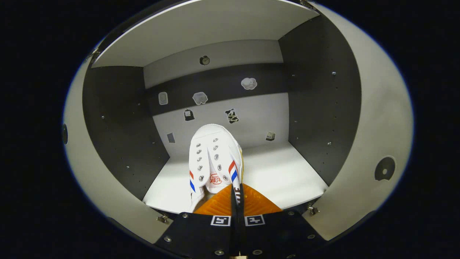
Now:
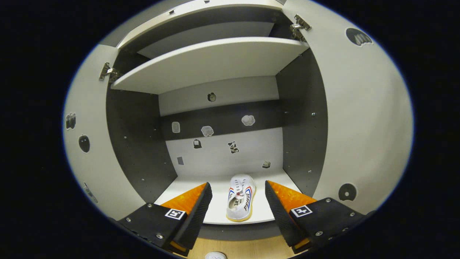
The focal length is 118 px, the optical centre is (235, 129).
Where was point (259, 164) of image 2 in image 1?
[263, 136]
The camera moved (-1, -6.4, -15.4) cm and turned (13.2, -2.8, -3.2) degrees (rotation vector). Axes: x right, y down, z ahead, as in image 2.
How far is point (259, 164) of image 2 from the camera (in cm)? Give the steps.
In image 1: (263, 136)
Lens distortion: too large to triangulate
Estimated depth ≈ 49.4 cm
